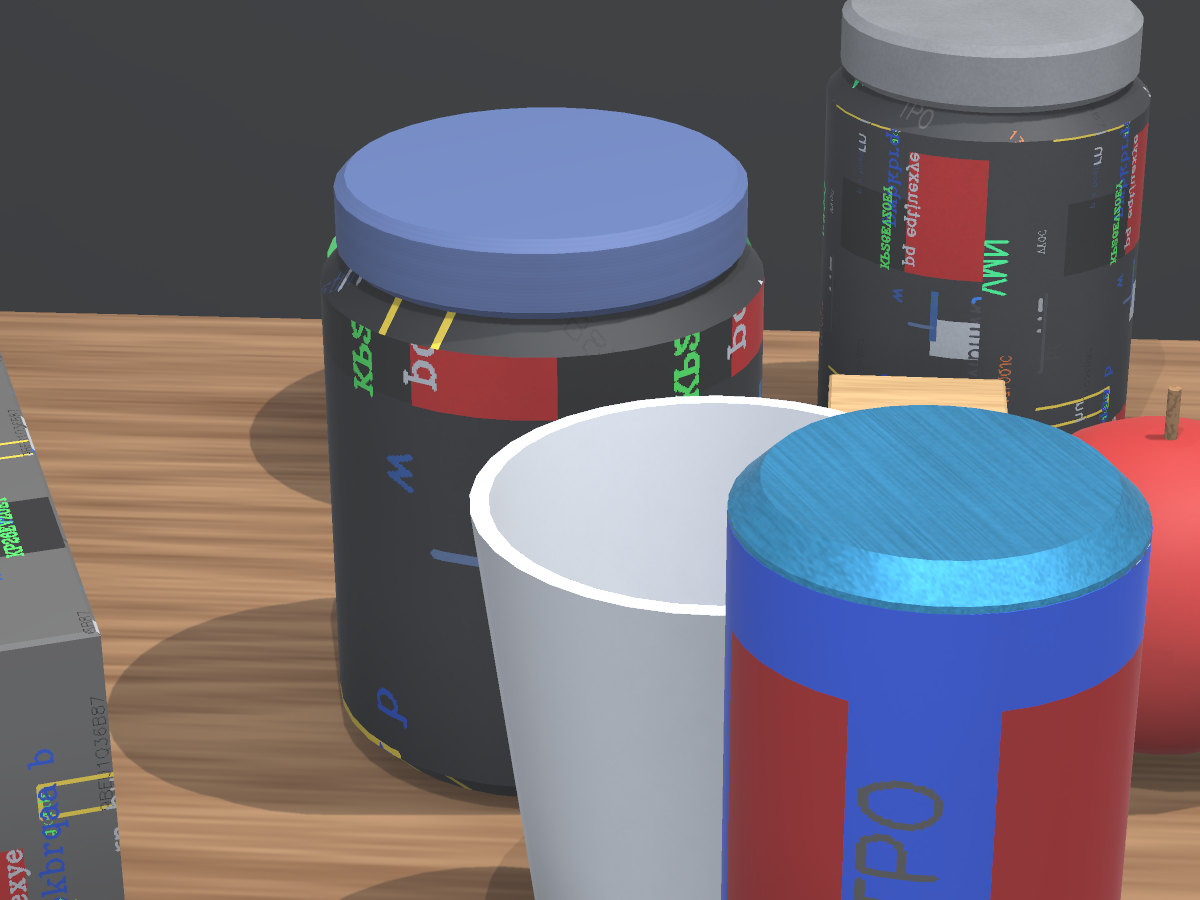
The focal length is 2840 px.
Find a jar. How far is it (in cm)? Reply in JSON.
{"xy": [986, 199], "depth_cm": 61.9}
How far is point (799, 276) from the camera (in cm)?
104.9
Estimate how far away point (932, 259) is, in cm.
62.8
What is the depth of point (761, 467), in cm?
35.8
